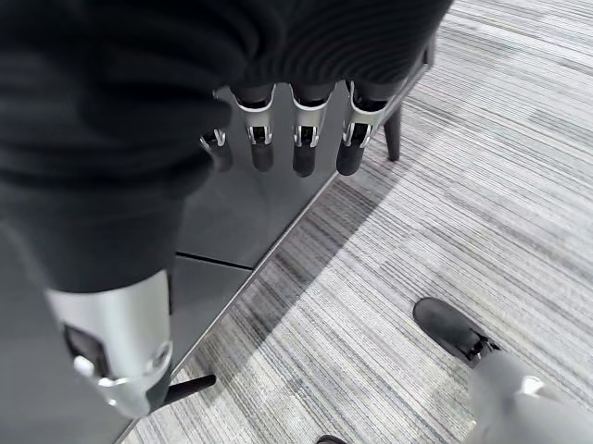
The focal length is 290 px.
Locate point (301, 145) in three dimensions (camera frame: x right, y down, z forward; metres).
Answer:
(0.011, -0.049, 0.157)

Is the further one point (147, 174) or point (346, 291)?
point (346, 291)

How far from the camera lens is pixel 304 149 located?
160 mm

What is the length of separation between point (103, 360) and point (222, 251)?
272 mm

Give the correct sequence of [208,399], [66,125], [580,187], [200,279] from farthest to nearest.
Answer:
[208,399] → [580,187] → [200,279] → [66,125]

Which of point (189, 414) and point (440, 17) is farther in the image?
point (189, 414)

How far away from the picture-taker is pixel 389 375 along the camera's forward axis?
0.527m

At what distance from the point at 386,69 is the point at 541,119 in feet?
2.203

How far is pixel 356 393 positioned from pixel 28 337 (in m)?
0.502

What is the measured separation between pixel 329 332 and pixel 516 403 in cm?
31.1

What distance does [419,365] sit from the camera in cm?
51.3

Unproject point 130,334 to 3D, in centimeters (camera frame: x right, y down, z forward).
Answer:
(-3.9, 2.5, 7.5)

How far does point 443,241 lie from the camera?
1.792 ft

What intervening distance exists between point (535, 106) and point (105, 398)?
851 mm

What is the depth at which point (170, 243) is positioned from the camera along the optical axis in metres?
0.078

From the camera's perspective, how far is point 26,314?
0.224m

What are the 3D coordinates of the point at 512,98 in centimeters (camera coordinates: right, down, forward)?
(45.2, -27.2, 56.9)

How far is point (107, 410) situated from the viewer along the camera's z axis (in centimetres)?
38.6

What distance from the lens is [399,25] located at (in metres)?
0.065

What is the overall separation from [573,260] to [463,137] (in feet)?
0.932

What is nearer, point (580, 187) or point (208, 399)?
point (580, 187)

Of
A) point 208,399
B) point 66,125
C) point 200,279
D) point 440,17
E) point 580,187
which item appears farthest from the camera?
point 208,399

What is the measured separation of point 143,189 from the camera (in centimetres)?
6.2
